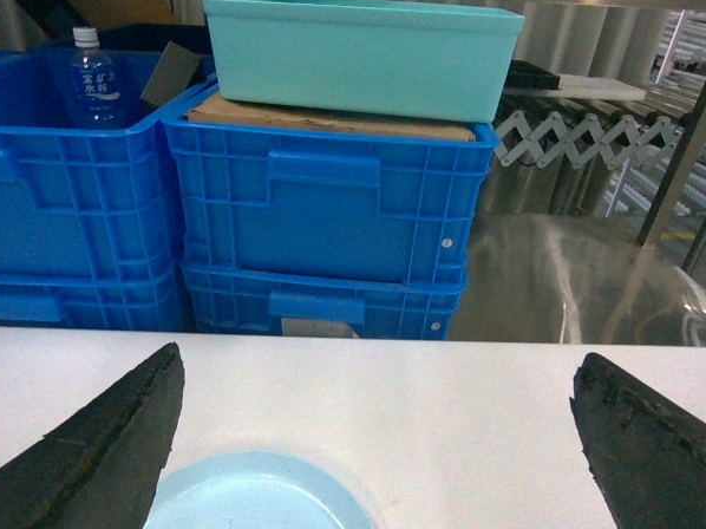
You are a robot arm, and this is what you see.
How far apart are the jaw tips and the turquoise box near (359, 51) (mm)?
426mm.
